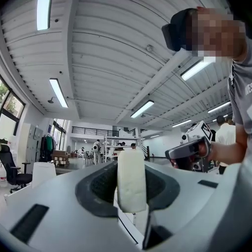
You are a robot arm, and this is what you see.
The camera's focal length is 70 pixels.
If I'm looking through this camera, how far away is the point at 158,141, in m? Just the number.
5.934

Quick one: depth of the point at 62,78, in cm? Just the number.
135.2

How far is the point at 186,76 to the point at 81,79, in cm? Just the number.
241.3

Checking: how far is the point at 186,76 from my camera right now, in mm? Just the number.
1106

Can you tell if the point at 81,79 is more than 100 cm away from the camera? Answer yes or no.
yes

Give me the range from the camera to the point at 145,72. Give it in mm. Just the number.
1500

